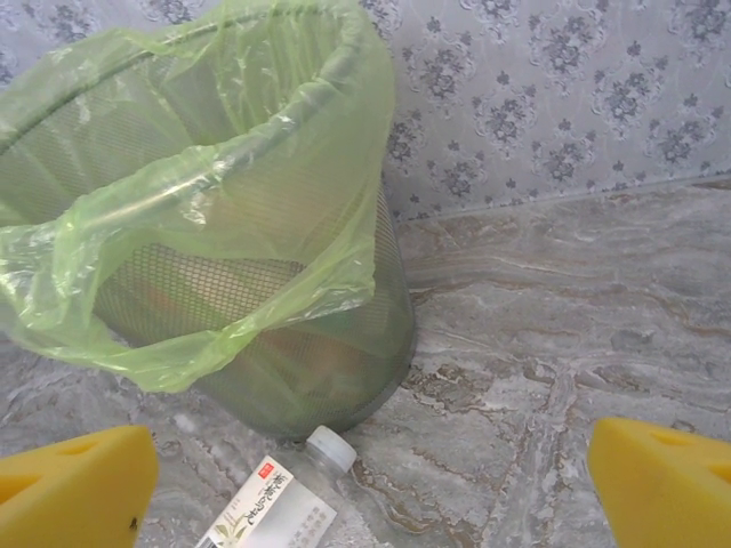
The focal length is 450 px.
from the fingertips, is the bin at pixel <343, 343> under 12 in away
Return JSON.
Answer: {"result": true}
